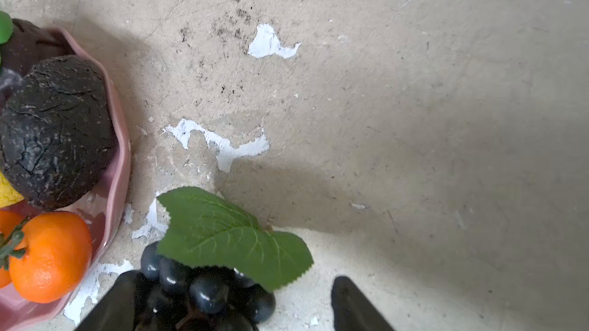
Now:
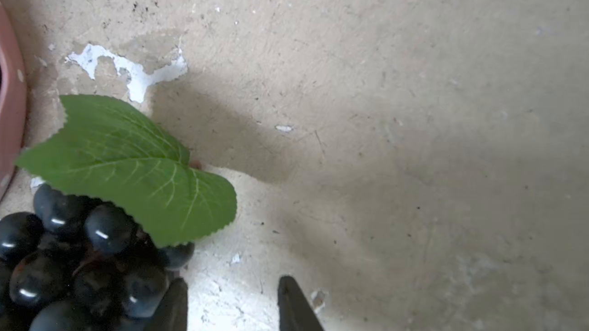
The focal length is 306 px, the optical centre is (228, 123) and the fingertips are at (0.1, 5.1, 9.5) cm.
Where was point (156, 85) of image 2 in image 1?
[241, 158]
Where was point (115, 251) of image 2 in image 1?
[215, 311]
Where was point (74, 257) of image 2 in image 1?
[176, 312]
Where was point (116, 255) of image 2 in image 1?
[216, 314]
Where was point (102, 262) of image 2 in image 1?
[202, 319]
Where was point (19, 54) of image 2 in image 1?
[126, 126]
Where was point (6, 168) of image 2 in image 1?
[116, 223]
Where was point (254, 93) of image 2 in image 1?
[330, 171]
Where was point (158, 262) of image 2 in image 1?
[247, 315]
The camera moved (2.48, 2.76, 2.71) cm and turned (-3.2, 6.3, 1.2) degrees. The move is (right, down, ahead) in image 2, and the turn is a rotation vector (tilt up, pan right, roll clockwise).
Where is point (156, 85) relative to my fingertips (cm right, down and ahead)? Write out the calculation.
In image 1: (241, 158)
Lens distortion: small, but non-square pixels can throw off triangulation
Depth by eye ≈ 15.6 cm
Right of the camera = (x - centre x) * depth / focal length = (156 - 228) * 15.6 / 306 = -3.7 cm
Down from the camera = (y - centre y) * depth / focal length = (85 - 123) * 15.6 / 306 = -1.9 cm
From the fingertips = (right, down, depth) - fingertips = (-3.7, -1.9, 15.6) - (0.1, 5.1, 9.5) = (-3.8, -7.0, 6.1) cm
Would the fingertips close on that exact spot? no
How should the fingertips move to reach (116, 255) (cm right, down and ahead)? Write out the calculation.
In image 1: (216, 314)
Lens distortion: small
With the camera's turn undone = (216, 314) rotated by (3.2, -6.3, -1.2) degrees = (187, 293)
Parallax in x = 187 - 116 = 71 px
Pixels from centre = 187 - 228 = -41 px
Depth = (focal length * move right - pixels from centre * move ahead) / parallax = (306 * 2.48 - (-41) * 2.71) / 71 = (758.88 - (-111.11)) / 71 = 869.99 / 71 = 12.3 cm
Right of the camera ≈ -4.5 cm
Down from the camera ≈ 5.0 cm
From the fingertips = (right, down, depth) - fingertips = (-4.5, 5.0, 12.3) - (0.1, 5.1, 9.5) = (-4.6, -0.1, 2.8) cm
Would the fingertips close on that exact spot? no
